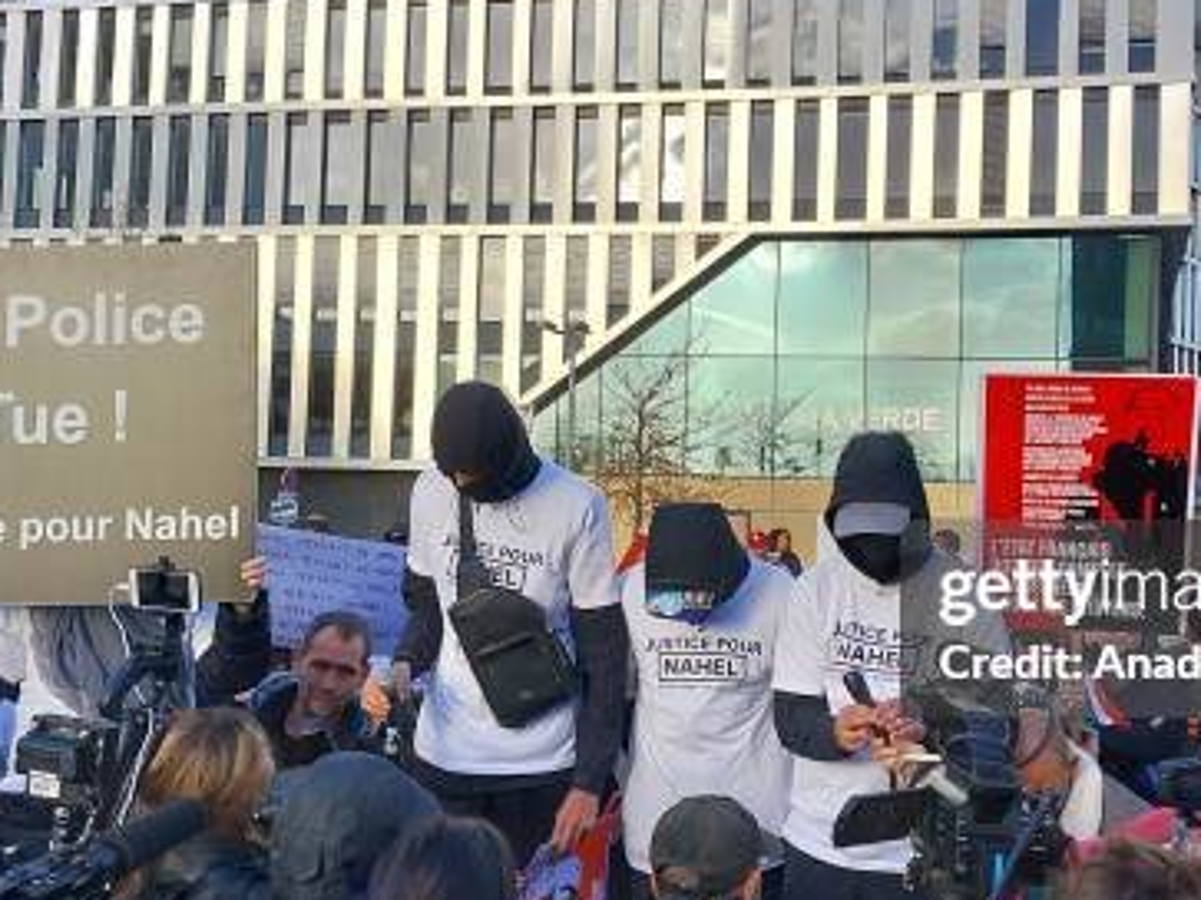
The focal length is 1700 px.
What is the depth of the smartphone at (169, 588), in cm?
344.3
